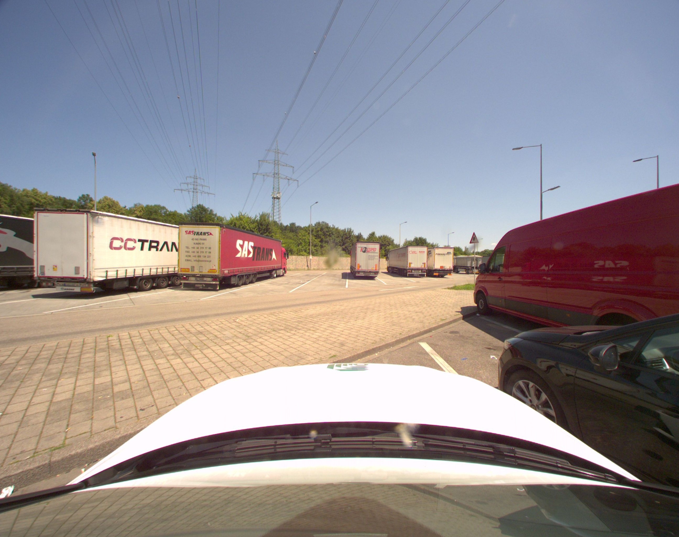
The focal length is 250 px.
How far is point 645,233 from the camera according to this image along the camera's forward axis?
11.1 ft

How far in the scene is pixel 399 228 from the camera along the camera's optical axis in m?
68.7

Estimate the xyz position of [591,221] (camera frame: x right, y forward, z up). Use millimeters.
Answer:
(4117, 4238, 749)

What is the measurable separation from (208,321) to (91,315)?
17.3 ft

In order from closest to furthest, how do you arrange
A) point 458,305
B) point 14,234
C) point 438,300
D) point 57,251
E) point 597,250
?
point 597,250, point 458,305, point 438,300, point 57,251, point 14,234

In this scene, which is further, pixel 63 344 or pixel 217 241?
pixel 217 241

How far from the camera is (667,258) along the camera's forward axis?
3131 mm

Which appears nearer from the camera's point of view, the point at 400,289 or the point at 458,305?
the point at 458,305

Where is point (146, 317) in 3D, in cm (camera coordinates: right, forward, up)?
(-611, 785, -154)

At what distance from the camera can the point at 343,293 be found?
1451 centimetres

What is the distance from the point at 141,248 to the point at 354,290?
12.5m

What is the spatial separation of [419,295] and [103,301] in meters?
14.3

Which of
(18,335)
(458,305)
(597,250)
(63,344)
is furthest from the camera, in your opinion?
(458,305)

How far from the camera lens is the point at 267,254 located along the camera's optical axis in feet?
77.7

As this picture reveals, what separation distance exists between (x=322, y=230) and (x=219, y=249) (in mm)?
43844

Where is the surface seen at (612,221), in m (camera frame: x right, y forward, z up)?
(4.07, 3.86, 0.69)

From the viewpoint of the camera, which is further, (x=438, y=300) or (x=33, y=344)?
(x=438, y=300)

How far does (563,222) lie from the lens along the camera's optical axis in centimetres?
485

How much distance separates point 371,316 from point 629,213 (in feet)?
17.0

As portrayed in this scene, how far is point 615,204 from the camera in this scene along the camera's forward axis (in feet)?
12.6

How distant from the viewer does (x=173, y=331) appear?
545 centimetres

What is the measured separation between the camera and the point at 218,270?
49.6ft

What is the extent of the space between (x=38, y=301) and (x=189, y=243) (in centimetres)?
640
